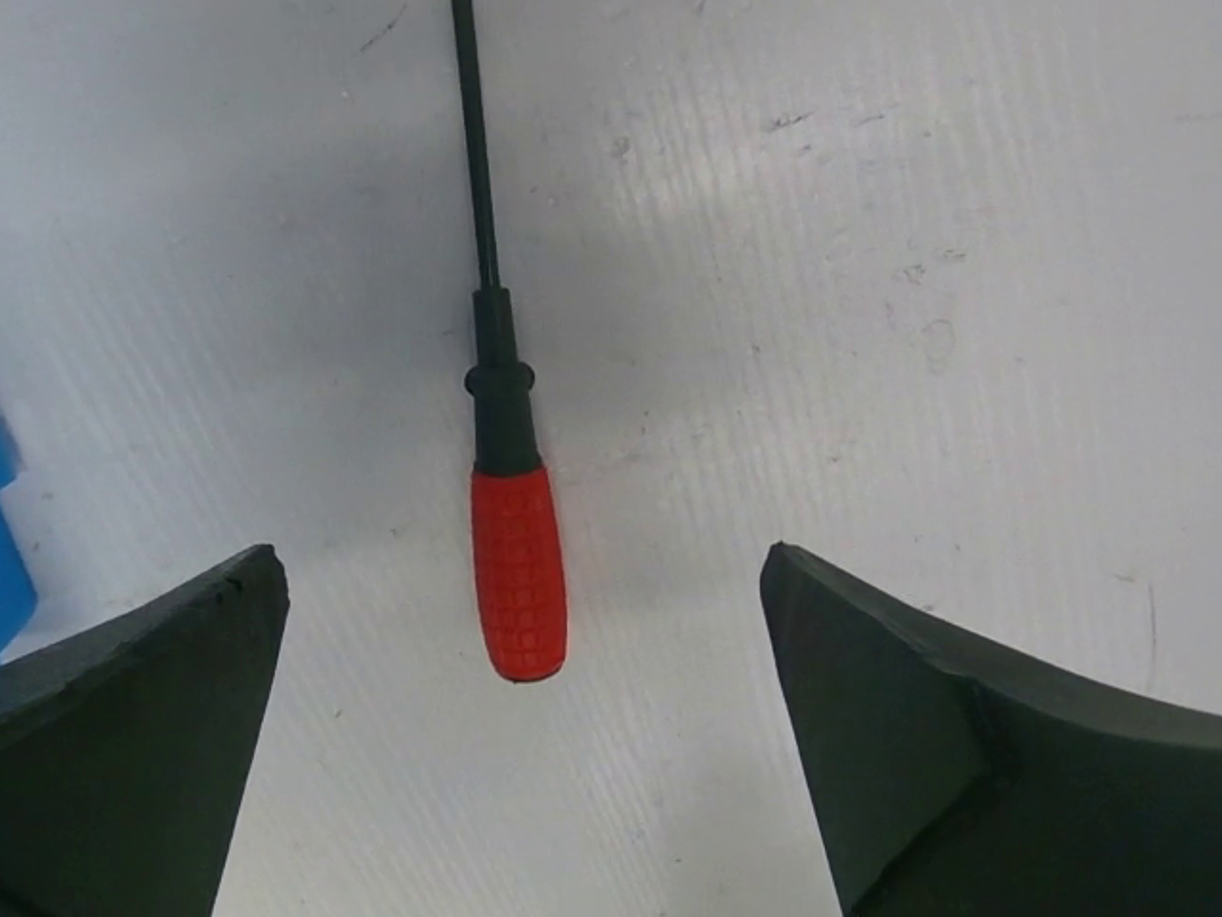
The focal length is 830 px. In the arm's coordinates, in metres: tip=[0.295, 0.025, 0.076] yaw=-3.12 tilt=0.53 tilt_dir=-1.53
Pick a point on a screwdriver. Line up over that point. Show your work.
Screwdriver: at (518, 574)
Spot straight below the gripper: (532, 461)
Offset right in the image ≈ -0.003 m
Offset up in the image ≈ -0.027 m
Image right, in the arm's axes = (cos(yaw), sin(yaw)) = (cos(-3.12), sin(-3.12)) = (-1.000, -0.022)
Image up, in the arm's axes = (-sin(yaw), cos(yaw)) = (0.022, -1.000)
Move = offset right × image right + offset up × image up = -0.003 × (-1.000, -0.022) + (-0.027) × (0.022, -1.000) = (0.002, 0.027) m
Goal = tip + move = (0.295, 0.025) + (0.002, 0.027) = (0.297, 0.052) m
Length of the move = √(0.002² + 0.027²) = 0.027 m
Lined up before the move (within 0.02 m)? 0.027 ≥ 0.02, so no
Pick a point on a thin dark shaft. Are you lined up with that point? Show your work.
Thin dark shaft: at (480, 144)
Spot straight below the gripper: (532, 461)
Offset right in the image ≈ -0.011 m
Offset up in the image ≈ 0.072 m
Image right, in the arm's axes = (cos(yaw), sin(yaw)) = (cos(-3.12), sin(-3.12)) = (-1.000, -0.022)
Image up, in the arm's axes = (-sin(yaw), cos(yaw)) = (0.022, -1.000)
Move = offset right × image right + offset up × image up = -0.011 × (-1.000, -0.022) + 0.072 × (0.022, -1.000) = (0.013, -0.072) m
Goal = tip + move = (0.295, 0.025) + (0.013, -0.072) = (0.308, -0.047) m
Length of the move = √(0.013² + (-0.072)²) = 0.073 m
Lined up (within 0.02 m)? 0.073 ≥ 0.02, so no
